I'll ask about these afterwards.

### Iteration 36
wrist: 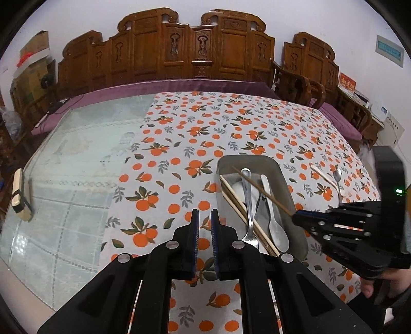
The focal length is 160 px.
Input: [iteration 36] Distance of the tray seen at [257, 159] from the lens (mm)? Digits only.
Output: 300

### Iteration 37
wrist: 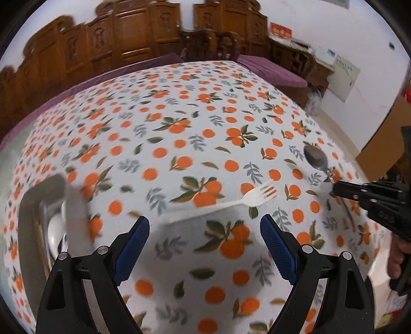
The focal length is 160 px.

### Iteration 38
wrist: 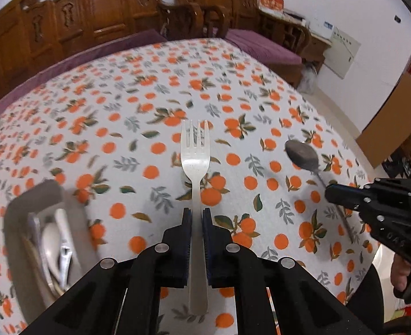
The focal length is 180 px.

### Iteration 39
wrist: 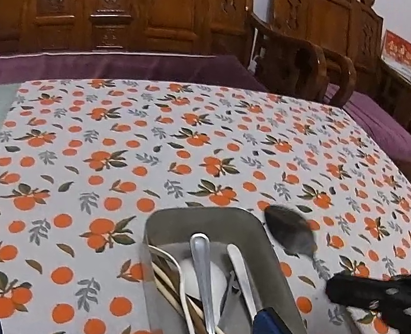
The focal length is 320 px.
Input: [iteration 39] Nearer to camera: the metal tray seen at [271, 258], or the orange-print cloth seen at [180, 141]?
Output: metal tray
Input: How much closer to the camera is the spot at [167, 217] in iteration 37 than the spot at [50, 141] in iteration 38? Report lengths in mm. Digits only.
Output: 52
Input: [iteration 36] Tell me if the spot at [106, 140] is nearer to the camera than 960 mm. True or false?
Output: True.
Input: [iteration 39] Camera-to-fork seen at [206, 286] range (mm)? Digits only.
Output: 275
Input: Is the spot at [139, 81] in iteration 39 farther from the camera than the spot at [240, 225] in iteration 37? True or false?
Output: True.
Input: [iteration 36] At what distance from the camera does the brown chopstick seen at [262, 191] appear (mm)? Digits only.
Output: 277
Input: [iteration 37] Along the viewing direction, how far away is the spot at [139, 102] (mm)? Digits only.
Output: 315
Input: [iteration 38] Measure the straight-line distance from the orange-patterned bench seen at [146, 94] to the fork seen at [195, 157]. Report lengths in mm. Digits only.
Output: 206
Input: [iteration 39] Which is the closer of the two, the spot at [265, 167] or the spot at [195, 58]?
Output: spot at [265, 167]
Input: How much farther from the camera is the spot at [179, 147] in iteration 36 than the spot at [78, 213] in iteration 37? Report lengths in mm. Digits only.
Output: 213
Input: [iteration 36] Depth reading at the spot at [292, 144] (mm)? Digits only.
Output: 418
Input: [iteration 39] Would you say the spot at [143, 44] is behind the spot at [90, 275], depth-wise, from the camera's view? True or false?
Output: True.
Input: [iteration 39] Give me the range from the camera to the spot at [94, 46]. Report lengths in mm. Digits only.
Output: 1172
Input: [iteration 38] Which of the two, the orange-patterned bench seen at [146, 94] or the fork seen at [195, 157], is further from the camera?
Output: orange-patterned bench
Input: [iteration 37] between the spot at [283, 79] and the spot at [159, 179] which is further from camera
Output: spot at [283, 79]
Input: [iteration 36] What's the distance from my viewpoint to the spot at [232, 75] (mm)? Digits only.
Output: 1075
